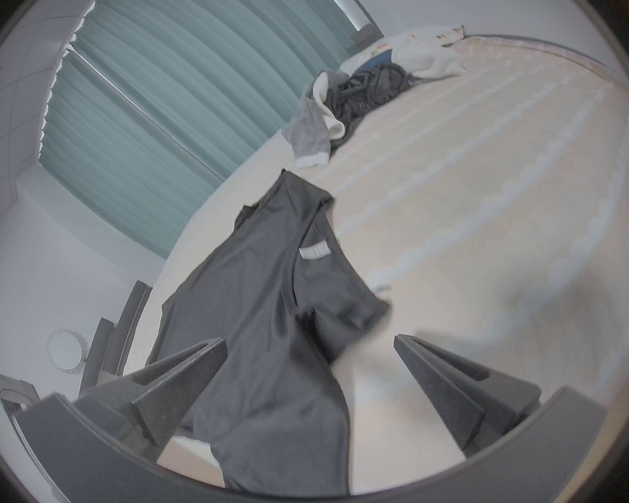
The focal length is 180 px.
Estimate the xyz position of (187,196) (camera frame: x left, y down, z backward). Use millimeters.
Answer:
(1356, -584, -1663)

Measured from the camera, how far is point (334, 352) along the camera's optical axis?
0.130m

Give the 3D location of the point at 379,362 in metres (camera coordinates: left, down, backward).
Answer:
(-0.045, 0.075, -0.111)

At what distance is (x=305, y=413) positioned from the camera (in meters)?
0.112

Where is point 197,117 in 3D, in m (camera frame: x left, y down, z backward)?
(0.970, -1.131, -1.149)

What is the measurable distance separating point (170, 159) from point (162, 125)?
13.16 inches

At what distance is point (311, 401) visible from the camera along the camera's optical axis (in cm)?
11.6

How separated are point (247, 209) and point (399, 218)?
327mm

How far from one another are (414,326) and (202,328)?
32.7 centimetres

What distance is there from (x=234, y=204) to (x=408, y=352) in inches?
25.01

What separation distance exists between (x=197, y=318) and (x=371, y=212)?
1.166ft

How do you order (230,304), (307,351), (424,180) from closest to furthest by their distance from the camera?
(307,351)
(424,180)
(230,304)

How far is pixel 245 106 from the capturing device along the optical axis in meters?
1.181

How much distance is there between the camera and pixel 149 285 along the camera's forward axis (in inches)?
72.28

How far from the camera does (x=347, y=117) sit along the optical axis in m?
0.344

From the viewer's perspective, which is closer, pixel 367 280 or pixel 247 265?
pixel 367 280

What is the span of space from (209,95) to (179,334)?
1693 mm

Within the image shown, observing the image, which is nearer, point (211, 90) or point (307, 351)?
point (307, 351)

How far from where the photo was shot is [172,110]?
1.042 metres

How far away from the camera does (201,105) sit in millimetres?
1092

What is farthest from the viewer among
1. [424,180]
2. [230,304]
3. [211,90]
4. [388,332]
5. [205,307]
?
[211,90]

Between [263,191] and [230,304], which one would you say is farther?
[263,191]

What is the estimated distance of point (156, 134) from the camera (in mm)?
1141
